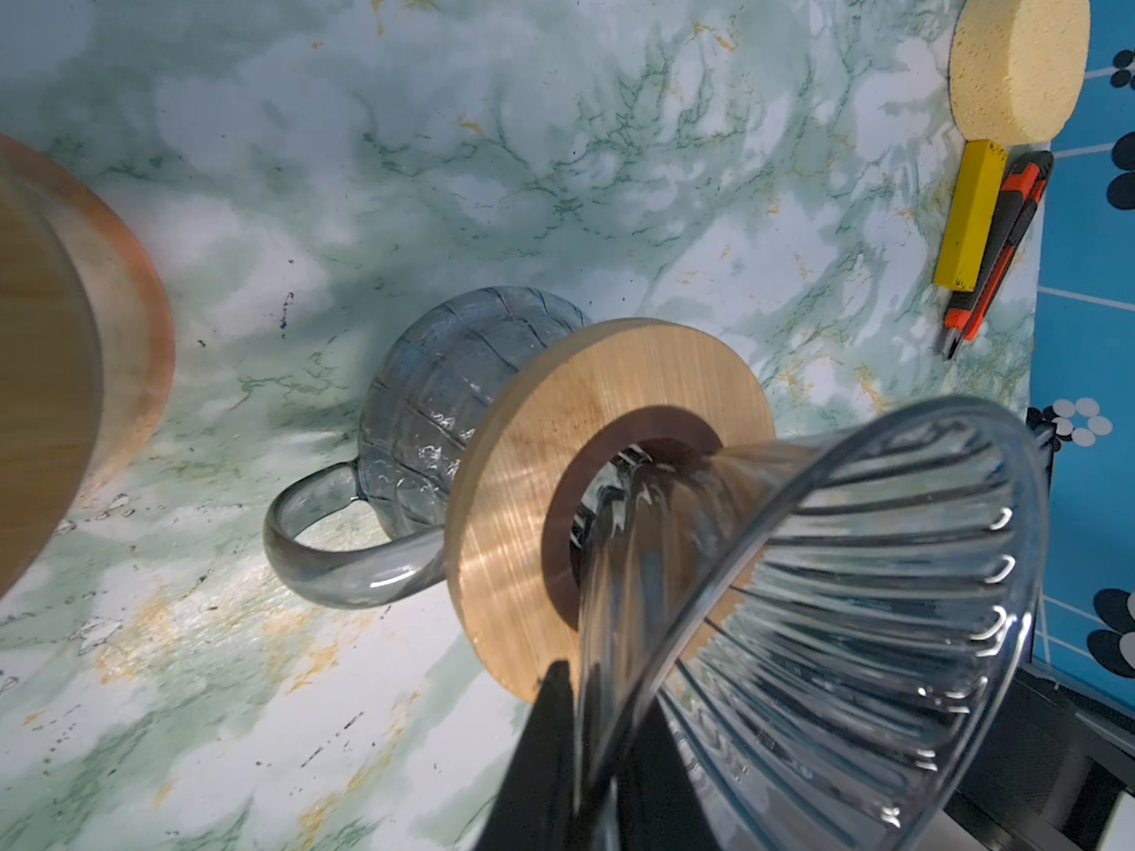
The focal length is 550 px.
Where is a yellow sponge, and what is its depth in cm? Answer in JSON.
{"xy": [1018, 48], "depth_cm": 32.3}
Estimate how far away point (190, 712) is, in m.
0.20
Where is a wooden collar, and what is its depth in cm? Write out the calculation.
Pixel: (590, 429)
Edge pixels: (457, 615), (708, 335)
Size in pixels = sqrt((708 - 457)^2 + (615 - 335)^2) = 376 px
Real size: about 8.7 cm
Depth = focal length * real size / size in pixels = 550 * 8.7 / 376 = 12.7 cm
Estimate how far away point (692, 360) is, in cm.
14.1
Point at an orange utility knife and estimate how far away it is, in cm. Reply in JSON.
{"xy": [996, 252], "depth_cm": 39.0}
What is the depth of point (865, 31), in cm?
30.2
